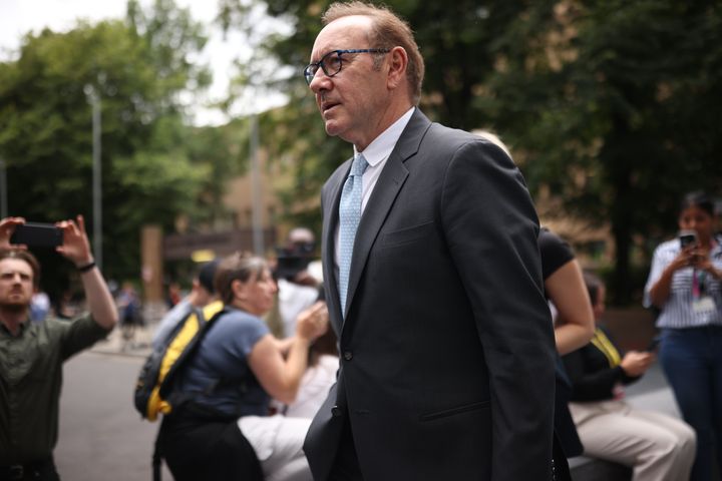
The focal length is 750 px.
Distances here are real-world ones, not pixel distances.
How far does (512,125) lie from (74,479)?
431 inches

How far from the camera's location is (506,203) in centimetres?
186

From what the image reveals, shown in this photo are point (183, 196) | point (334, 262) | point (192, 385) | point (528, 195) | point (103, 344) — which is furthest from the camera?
point (183, 196)

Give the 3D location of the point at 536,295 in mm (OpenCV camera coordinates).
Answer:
(433, 134, 1844)

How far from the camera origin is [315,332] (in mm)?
3998

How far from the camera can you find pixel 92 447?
7680mm

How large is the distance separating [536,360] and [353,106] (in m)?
0.85

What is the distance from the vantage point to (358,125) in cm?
212

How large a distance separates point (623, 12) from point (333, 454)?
38.1ft

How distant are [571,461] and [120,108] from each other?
88.7 feet

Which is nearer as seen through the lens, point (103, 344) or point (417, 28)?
point (417, 28)

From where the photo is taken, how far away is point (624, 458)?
3992 mm

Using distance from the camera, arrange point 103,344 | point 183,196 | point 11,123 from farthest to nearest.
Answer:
point 183,196 → point 103,344 → point 11,123

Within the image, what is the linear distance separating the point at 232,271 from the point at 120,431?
5.38 metres

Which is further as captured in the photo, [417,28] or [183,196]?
[183,196]

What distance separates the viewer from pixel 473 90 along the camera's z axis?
1781 centimetres

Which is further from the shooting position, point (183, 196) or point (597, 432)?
point (183, 196)

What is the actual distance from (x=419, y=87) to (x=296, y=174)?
1758 cm

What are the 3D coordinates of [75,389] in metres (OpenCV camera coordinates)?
(-4.71, 2.46, 12.39)

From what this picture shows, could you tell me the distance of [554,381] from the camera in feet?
6.02

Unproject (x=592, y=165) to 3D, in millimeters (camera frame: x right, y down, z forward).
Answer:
(4689, -1516, 15219)

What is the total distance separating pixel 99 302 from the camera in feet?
11.6

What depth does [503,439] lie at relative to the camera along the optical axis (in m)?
1.78
